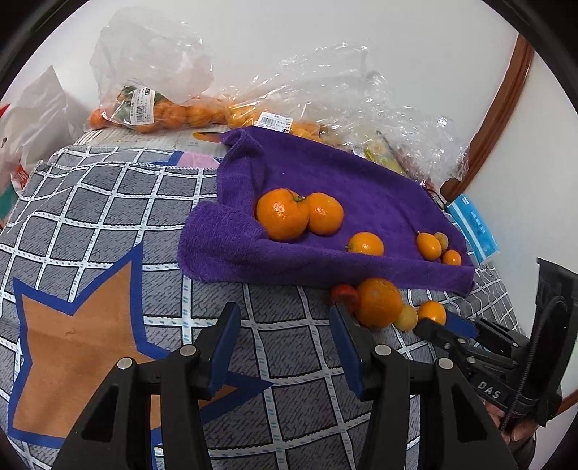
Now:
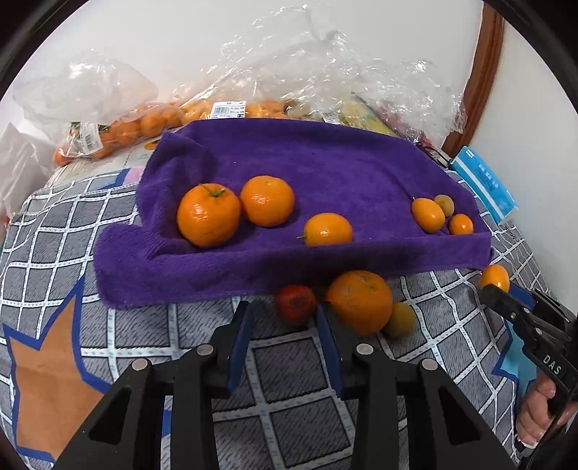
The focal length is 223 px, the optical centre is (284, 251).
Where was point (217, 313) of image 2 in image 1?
[286, 295]
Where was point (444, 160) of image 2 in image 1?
[442, 203]
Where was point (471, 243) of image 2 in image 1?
[459, 273]
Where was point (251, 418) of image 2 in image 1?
[316, 381]
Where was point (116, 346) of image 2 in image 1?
[193, 316]
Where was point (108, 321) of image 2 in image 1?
[183, 292]
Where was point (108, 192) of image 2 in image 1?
[163, 168]
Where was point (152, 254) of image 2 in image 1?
[256, 237]
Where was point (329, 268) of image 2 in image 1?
[371, 272]
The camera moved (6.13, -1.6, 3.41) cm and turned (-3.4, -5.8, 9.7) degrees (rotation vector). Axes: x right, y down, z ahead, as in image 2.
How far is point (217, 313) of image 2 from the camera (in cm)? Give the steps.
In image 1: (286, 295)
Lens distortion: small
With the camera's turn undone = (286, 295) rotated by (3.4, 5.8, -9.7) degrees = (315, 279)
Shift in x = 315 - 217 = 98 px
Pixels from centre = 315 - 284 = 31 px
Depth = (focal length * move right - pixels from centre * move ahead) / shift = (223 * 6.13 - 31 * 3.41) / 98 = (1366.99 - 105.71) / 98 = 1261.28 / 98 = 12.9 cm
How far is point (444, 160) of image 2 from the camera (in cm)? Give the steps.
In image 1: (442, 203)
Lens distortion: too large to triangulate
Depth by eye ~ 35.4 cm
